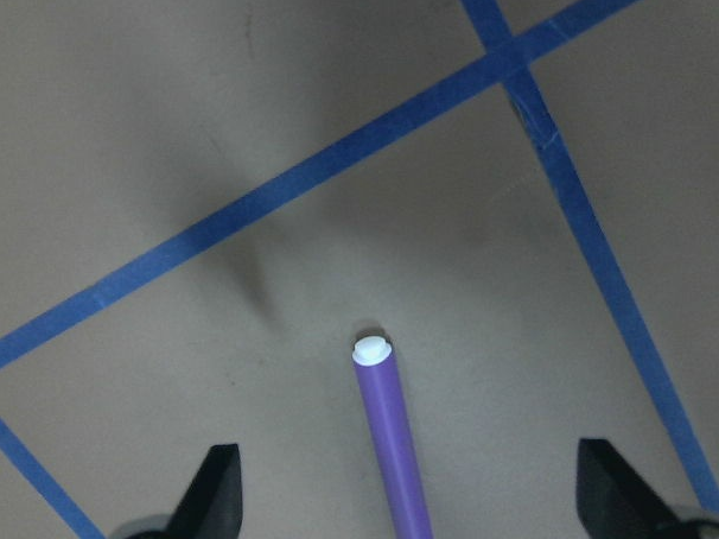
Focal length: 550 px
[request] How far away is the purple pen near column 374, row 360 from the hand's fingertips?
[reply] 4.8 cm
